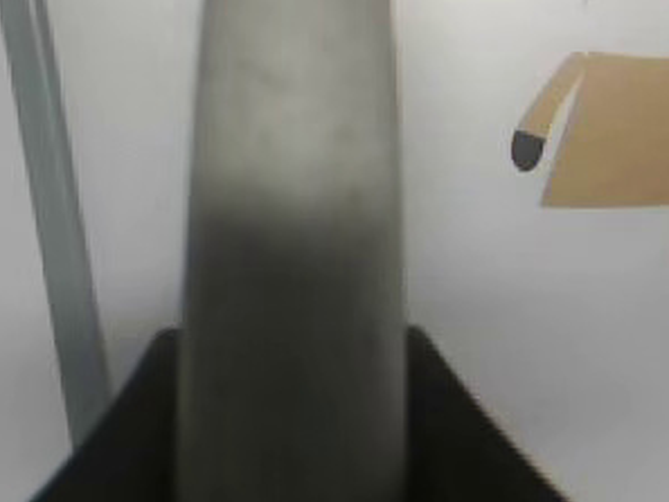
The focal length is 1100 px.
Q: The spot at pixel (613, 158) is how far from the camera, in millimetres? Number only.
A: 177
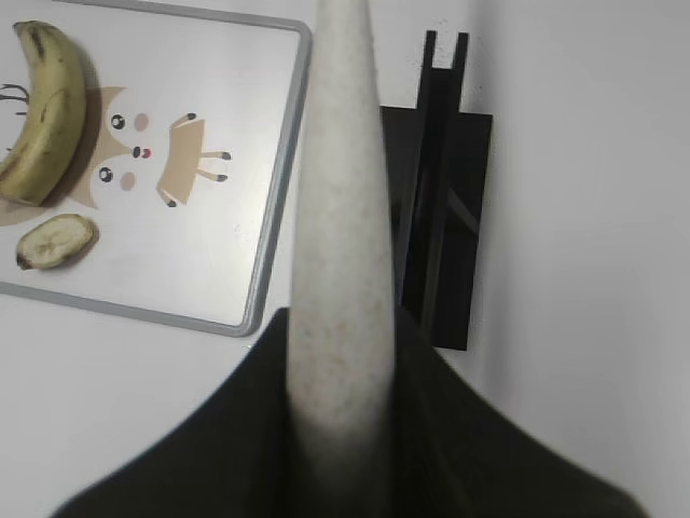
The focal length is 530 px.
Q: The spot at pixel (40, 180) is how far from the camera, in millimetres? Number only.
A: 352
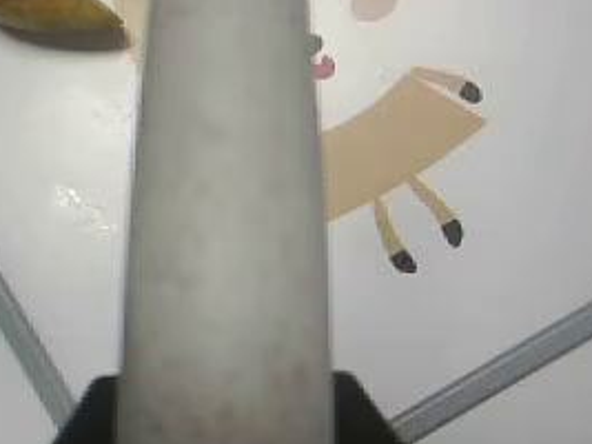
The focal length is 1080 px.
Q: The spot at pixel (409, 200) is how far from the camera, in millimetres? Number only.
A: 300
